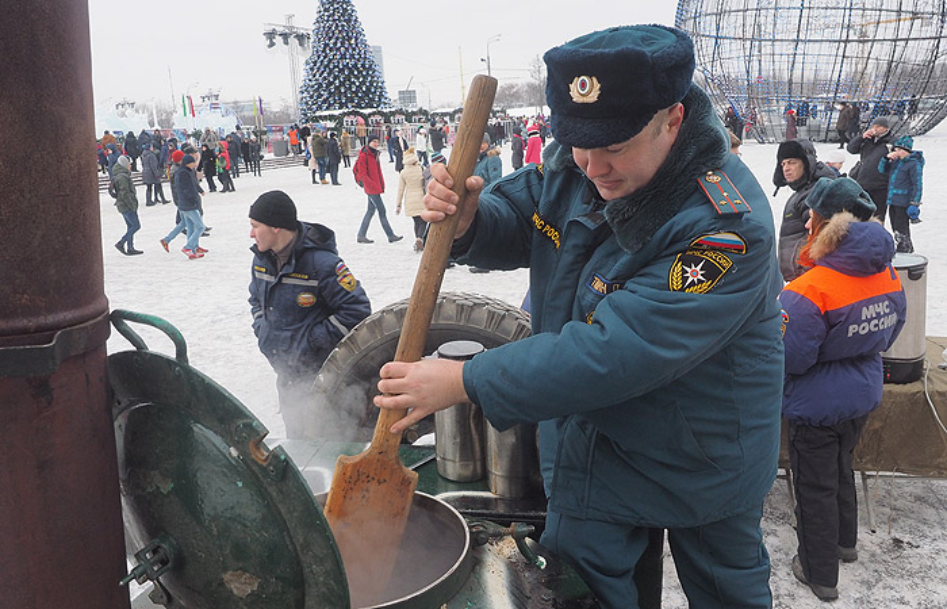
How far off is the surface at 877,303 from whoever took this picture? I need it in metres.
Approx. 3.23 metres
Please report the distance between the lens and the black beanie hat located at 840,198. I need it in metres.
Approx. 3.28 metres
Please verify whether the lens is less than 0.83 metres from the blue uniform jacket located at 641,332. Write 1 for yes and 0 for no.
0
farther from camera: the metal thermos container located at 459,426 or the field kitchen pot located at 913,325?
The field kitchen pot
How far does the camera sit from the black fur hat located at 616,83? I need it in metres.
Approx. 1.95 metres
